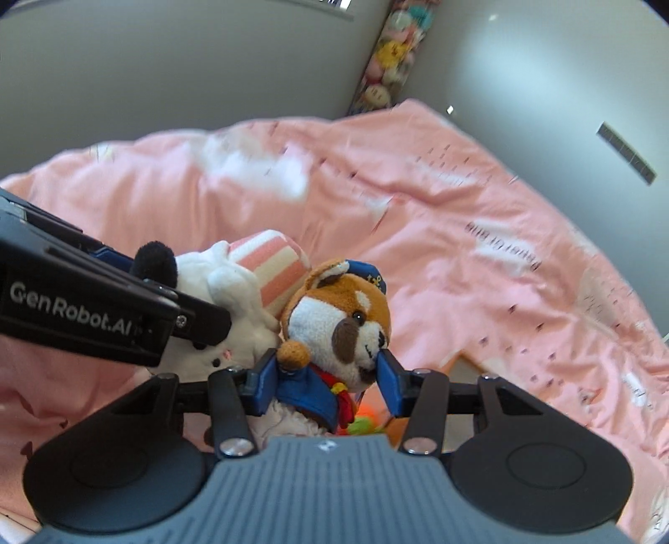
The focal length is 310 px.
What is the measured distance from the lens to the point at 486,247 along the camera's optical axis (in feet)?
1.829

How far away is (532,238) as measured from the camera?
54.8cm

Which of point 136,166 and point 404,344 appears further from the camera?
point 404,344

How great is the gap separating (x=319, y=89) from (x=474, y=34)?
1.036 m

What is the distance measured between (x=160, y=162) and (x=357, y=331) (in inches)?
11.45

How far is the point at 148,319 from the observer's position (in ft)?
0.233

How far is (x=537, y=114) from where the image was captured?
4.205 ft

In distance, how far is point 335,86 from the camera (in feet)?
5.438

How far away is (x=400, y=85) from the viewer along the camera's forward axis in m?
1.699

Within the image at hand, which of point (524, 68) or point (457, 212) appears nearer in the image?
point (457, 212)

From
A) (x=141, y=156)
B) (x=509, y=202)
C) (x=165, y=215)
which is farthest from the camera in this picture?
(x=509, y=202)

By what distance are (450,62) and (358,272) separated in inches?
79.17

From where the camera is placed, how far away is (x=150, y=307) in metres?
0.069

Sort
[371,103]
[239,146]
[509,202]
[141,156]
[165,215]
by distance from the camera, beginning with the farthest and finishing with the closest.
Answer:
[371,103] > [509,202] > [239,146] > [141,156] > [165,215]

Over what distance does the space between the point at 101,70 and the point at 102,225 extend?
113.7cm

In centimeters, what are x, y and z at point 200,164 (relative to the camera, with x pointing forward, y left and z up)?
(32.7, 14.8, 13.8)

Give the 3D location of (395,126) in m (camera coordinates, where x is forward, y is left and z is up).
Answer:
(0.843, -0.204, 0.468)

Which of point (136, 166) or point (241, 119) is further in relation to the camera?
point (241, 119)

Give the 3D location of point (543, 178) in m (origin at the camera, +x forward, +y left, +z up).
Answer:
(1.421, -1.246, 0.599)

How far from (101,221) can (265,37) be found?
4.702 ft

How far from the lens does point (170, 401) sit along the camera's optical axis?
7.0 centimetres

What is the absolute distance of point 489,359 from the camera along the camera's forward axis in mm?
354

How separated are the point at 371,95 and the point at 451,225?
155.9 cm
